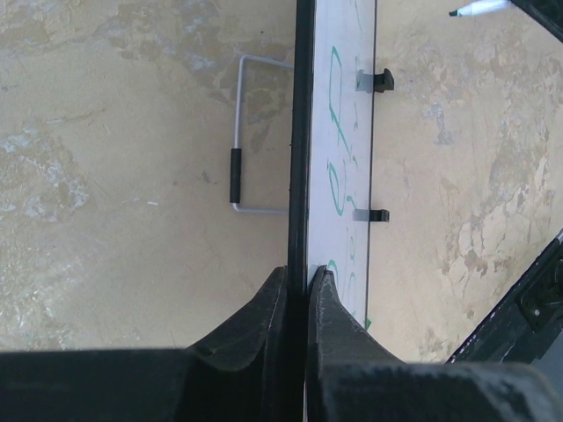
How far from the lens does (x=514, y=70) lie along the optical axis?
0.504 meters

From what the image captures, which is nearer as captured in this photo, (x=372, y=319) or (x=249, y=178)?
(x=249, y=178)

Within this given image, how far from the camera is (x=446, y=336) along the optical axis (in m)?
0.475

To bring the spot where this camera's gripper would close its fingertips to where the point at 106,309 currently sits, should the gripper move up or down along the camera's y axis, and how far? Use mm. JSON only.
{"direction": "down", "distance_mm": 61}

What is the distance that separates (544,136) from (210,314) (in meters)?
0.534

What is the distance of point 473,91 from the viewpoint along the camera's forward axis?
0.479 metres

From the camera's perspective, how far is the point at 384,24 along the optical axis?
0.431 metres

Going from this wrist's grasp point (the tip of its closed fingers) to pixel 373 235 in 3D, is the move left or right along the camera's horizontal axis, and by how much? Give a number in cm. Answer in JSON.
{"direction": "right", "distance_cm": 10.0}

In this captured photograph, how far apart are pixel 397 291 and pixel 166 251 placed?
267 mm

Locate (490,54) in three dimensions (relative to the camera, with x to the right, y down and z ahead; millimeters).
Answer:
(286, -215, 488)

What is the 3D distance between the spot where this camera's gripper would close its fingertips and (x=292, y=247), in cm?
3.3

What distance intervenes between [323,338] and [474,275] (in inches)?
19.06

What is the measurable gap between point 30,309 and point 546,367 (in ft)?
2.182

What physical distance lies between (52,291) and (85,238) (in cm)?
5.0

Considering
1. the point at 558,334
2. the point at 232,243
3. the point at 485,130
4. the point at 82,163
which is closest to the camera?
the point at 82,163

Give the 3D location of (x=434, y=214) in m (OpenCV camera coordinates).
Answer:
(0.194, 0.005, 0.463)

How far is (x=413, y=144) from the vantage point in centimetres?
44.8

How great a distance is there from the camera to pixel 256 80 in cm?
38.3

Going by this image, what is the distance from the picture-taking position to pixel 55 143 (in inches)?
12.98

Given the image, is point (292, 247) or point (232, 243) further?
point (232, 243)

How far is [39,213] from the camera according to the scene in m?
0.327

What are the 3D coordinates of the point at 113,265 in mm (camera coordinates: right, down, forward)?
(-146, 47, 346)

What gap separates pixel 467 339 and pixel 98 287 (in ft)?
1.473

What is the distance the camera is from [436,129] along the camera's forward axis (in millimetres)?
460

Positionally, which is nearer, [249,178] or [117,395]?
[117,395]

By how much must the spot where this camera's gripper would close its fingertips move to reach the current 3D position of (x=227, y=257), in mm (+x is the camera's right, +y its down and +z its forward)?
(-60, 20, 230)

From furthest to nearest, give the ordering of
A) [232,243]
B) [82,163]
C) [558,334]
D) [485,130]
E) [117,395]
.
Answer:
[558,334]
[485,130]
[232,243]
[82,163]
[117,395]
